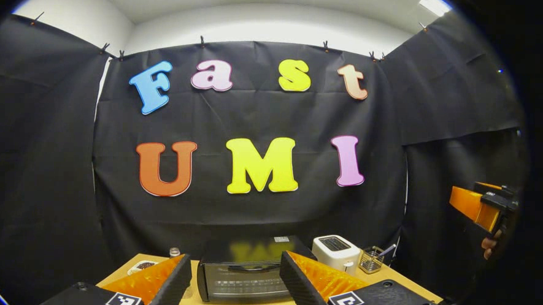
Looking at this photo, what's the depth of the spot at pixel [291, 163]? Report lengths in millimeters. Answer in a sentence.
It's 924 mm away.
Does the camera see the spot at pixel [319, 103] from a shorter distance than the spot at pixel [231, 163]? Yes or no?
No
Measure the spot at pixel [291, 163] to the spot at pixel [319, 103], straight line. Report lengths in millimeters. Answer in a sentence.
It's about 406 mm.
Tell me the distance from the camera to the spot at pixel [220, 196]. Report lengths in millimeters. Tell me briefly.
Looks like 829 mm.
